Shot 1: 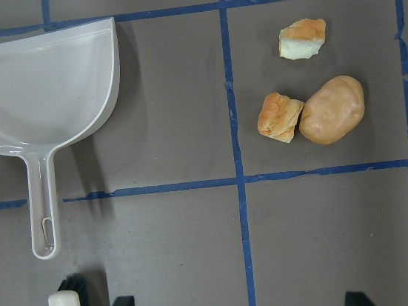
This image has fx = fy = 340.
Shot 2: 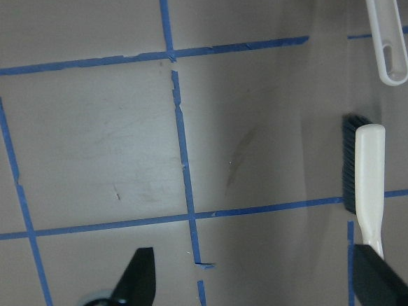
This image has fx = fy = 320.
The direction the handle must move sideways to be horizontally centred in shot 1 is right.
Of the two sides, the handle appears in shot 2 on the right.
